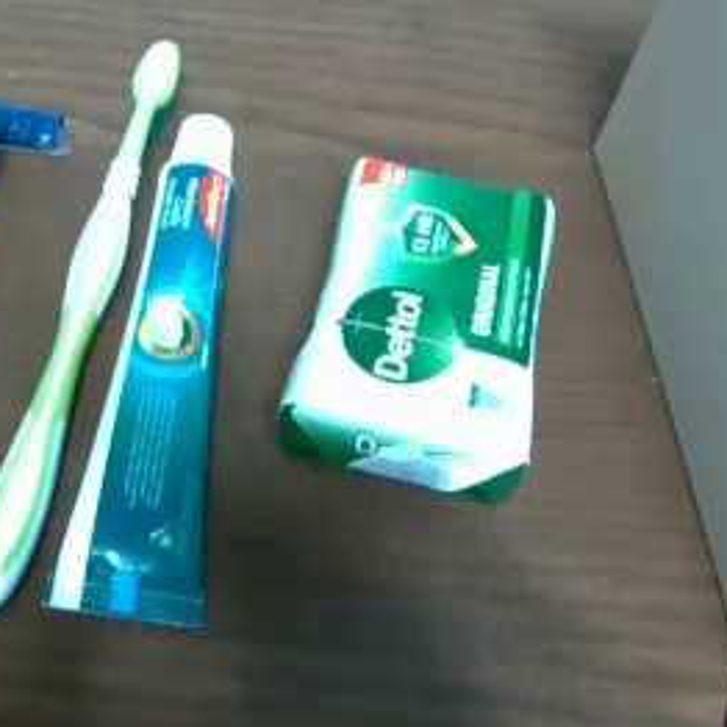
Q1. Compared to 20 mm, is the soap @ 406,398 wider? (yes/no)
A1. yes

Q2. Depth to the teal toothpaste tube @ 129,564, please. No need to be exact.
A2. 198 mm

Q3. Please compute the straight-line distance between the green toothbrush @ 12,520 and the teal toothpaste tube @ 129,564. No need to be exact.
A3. 29 mm

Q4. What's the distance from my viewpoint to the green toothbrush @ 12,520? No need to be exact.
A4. 202 mm

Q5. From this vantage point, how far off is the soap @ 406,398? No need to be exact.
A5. 203 mm

